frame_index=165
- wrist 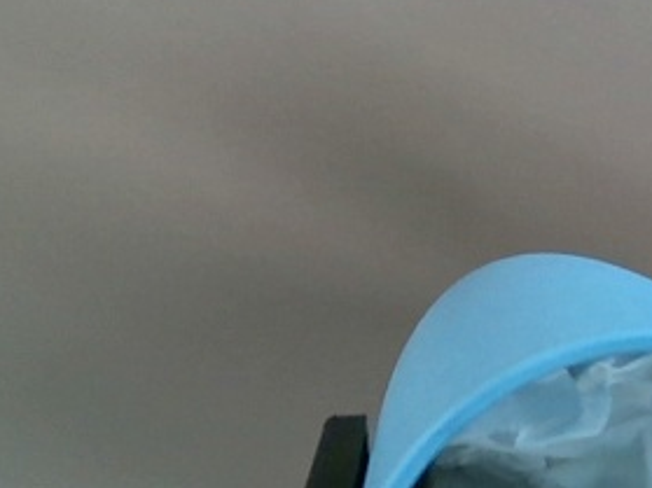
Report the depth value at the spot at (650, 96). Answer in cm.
~42 cm

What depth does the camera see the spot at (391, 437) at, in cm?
~14 cm

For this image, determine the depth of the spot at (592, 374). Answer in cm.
~15 cm

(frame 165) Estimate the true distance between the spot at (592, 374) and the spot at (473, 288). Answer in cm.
~6 cm

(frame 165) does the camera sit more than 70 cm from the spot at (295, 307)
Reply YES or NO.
NO

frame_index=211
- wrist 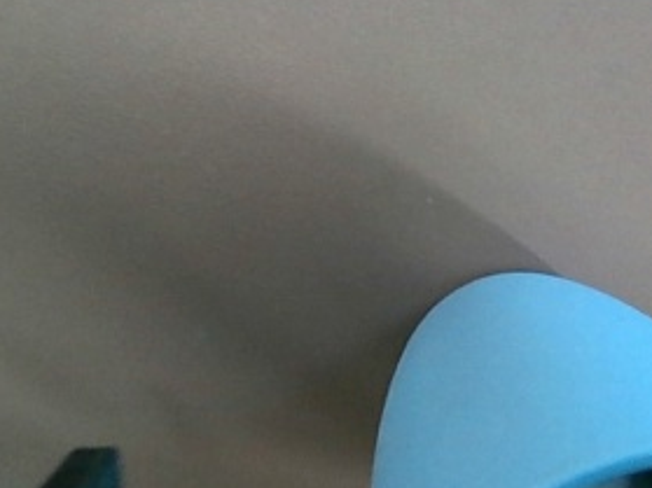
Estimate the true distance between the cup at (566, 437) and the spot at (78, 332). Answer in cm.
~12 cm

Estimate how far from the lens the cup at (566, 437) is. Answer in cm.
~13 cm

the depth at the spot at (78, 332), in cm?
~21 cm

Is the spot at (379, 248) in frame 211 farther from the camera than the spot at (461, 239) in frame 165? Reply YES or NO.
NO

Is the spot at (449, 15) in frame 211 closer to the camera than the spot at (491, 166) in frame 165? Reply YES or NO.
YES

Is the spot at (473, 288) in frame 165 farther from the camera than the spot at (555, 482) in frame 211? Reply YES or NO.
YES

